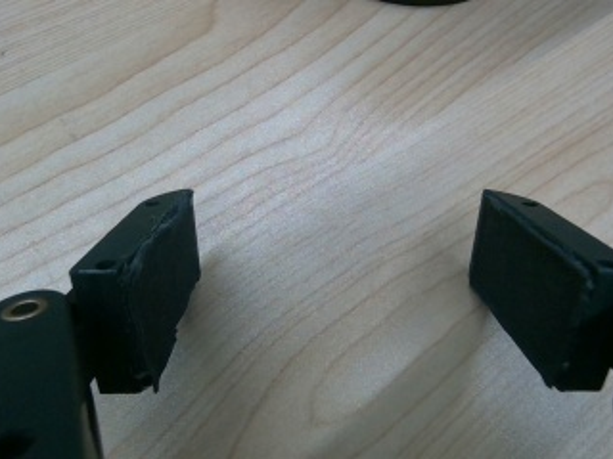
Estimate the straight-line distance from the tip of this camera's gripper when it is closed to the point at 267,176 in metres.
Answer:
0.02

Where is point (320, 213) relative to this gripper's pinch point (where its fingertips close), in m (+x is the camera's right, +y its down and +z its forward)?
(-0.001, 0.000, 0.006)

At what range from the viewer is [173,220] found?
0.268 feet

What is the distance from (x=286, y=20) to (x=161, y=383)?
121 mm

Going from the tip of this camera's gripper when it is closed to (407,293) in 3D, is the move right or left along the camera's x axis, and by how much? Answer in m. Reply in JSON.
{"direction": "right", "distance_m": 0.020}

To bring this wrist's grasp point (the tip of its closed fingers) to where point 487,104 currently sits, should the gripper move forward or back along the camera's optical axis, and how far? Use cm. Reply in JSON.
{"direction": "forward", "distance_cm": 2.2}

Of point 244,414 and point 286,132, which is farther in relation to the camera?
point 286,132

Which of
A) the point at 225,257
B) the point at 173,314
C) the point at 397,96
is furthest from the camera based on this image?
the point at 397,96

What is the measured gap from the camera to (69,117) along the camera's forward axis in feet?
0.41

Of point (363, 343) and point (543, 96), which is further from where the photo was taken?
point (543, 96)

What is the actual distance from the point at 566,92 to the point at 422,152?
0.179 ft

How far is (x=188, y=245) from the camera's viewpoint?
0.09 meters

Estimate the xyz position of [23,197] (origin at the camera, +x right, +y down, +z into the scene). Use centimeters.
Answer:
(-7.8, -0.9, 11.4)

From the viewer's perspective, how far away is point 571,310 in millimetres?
68

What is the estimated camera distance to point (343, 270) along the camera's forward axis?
107 millimetres

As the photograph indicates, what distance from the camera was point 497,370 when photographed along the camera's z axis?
0.10 metres

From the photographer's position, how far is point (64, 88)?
0.427ft

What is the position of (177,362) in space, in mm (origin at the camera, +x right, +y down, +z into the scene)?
(-30, 31, 97)

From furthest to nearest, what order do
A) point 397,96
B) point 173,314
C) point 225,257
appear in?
point 397,96
point 225,257
point 173,314

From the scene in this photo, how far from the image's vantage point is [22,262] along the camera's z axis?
10.6cm

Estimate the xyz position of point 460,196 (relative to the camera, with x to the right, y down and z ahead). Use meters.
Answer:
(0.043, -0.009, 0.116)

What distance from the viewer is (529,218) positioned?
0.260 feet

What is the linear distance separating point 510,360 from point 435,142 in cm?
6.3

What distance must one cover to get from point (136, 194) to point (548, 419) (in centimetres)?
11.6

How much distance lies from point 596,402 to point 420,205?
0.06 m

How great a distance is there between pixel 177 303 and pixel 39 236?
0.05 m

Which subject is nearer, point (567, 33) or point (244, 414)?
point (244, 414)
